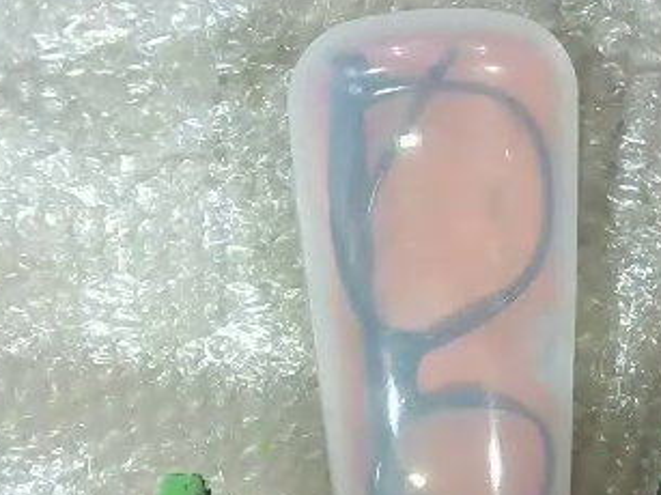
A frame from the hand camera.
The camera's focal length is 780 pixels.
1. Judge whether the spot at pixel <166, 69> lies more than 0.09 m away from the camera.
Yes
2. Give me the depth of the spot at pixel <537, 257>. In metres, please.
0.174 m
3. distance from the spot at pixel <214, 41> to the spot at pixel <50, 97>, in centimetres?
4.9 cm
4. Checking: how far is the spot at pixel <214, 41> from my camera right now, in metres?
0.191 m
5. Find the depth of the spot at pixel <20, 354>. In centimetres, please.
22.8 cm
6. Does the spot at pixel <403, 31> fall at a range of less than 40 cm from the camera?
Yes
